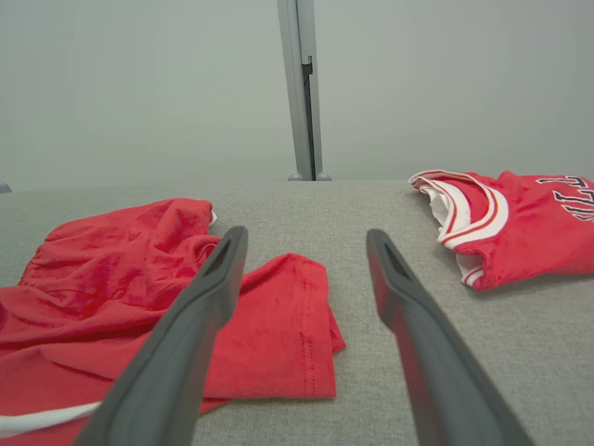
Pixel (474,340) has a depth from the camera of 198mm.
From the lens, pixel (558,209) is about 271mm away.
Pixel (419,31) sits 528mm from the camera.
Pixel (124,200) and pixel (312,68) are 427mm apart.
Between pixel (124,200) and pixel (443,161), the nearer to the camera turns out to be pixel (124,200).
